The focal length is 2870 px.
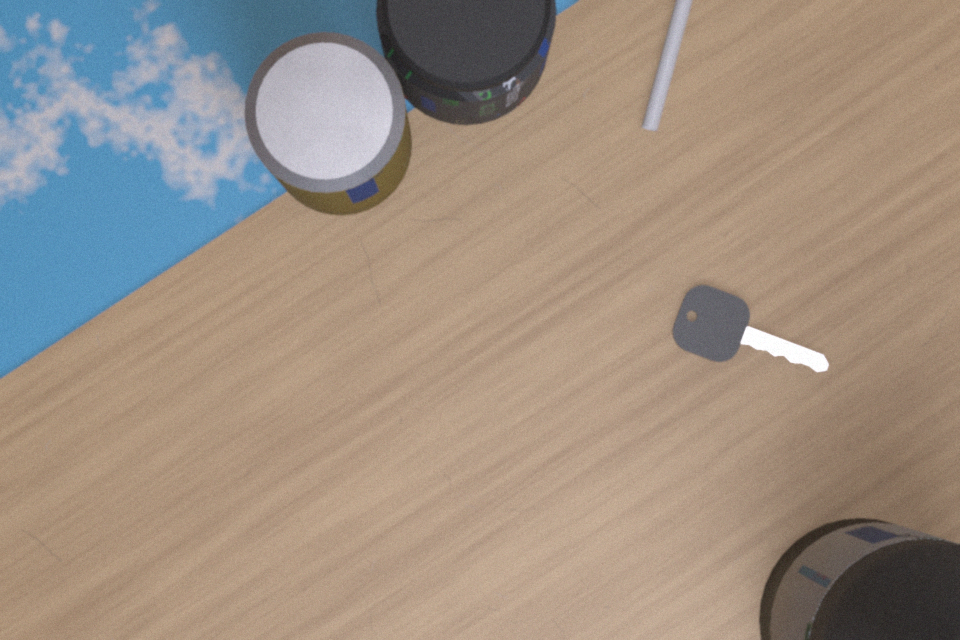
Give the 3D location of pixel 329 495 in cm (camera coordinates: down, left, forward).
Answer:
(6.6, 5.6, 107.2)

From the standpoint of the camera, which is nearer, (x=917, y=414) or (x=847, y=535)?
(x=847, y=535)

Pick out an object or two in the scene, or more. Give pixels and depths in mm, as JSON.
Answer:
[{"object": "can", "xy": [330, 122], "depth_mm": 941}]

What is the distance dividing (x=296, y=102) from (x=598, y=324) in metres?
0.184

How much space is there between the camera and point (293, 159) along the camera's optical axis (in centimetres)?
94.1

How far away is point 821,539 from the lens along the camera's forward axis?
40.47 inches

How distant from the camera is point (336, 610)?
107.1 centimetres

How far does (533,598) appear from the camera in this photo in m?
1.072

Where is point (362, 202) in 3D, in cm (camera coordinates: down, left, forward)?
(-4.2, 4.2, 102.2)

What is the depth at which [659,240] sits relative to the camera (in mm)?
1075

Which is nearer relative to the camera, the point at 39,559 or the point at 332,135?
the point at 332,135

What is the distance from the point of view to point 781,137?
107.7 centimetres

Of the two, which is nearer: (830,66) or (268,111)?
(268,111)

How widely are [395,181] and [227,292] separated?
0.083m

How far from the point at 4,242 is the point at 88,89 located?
0.215 ft

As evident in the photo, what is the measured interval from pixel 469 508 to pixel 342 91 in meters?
0.200

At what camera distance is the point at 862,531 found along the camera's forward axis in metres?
0.996

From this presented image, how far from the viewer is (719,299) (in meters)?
1.071
